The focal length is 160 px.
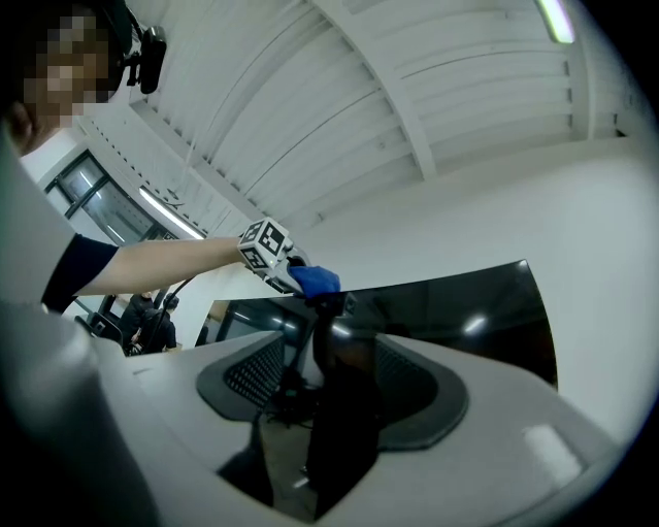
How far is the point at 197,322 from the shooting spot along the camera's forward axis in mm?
2158

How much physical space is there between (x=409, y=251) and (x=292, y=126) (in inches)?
49.59

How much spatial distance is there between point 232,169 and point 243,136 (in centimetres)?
43.0

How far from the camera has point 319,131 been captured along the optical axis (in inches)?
38.63

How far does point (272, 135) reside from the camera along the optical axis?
1.044 m

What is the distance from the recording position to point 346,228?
1.267 metres

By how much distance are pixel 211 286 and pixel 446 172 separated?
3.628 meters

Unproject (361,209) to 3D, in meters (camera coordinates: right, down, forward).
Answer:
(0.274, -0.461, 1.280)

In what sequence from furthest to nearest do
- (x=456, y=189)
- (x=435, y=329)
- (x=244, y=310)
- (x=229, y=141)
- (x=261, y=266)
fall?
(x=229, y=141)
(x=456, y=189)
(x=244, y=310)
(x=261, y=266)
(x=435, y=329)

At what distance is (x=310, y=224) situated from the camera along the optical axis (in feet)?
5.511

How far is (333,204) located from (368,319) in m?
1.474

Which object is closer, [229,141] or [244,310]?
[244,310]

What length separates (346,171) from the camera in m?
1.229

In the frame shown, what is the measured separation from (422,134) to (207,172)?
6.622 feet

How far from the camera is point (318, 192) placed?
1459 mm

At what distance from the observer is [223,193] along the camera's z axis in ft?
4.751

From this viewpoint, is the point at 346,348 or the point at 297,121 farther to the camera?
the point at 297,121

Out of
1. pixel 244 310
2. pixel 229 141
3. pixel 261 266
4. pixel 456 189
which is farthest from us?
pixel 229 141

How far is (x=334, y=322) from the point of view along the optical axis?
0.282 meters

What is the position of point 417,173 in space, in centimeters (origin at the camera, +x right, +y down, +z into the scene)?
(70.1, -71.8, 104.6)

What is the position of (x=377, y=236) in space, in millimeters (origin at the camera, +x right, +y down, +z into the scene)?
(322, -178, 999)

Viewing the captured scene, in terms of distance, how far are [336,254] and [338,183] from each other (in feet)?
2.268

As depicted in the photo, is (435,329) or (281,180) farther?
(281,180)
